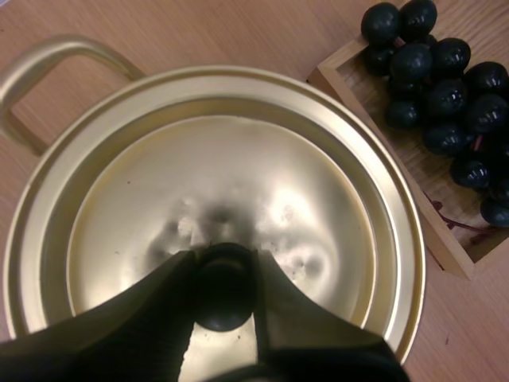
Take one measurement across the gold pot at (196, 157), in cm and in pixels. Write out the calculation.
Real size ~ 15.7 cm
Edge pixels: (27, 185), (415, 210)
Size in the image = sqrt((415 - 27)**2 + (210 - 185)**2) = 389 px
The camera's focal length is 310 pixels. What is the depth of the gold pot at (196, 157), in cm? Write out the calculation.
Distance from the camera = focal length * real size / size in the image = 310 * 15.7 / 389 = 12.5 cm
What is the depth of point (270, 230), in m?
0.134
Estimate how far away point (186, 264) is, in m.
0.115
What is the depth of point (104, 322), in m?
0.068
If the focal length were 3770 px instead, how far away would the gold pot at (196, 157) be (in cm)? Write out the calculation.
Distance from the camera = focal length * real size / size in the image = 3770 * 15.7 / 389 = 152.2 cm
